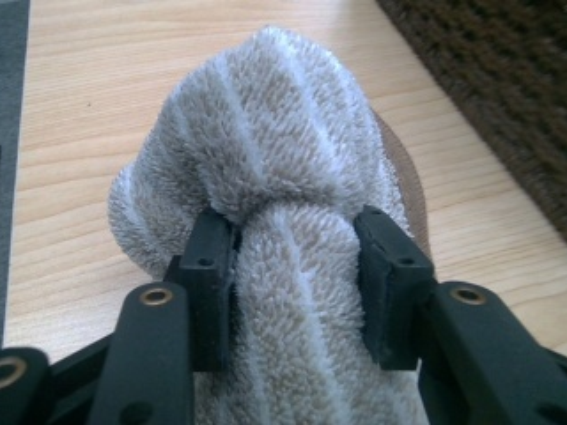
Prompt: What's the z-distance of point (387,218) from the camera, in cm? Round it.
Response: 9 centimeters

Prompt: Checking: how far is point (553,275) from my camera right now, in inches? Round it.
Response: 7 inches

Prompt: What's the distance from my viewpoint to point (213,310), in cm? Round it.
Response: 7 centimeters

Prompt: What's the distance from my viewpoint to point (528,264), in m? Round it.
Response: 0.17 meters

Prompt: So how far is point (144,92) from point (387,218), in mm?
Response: 168 millimeters

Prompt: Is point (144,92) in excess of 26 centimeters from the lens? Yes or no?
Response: no

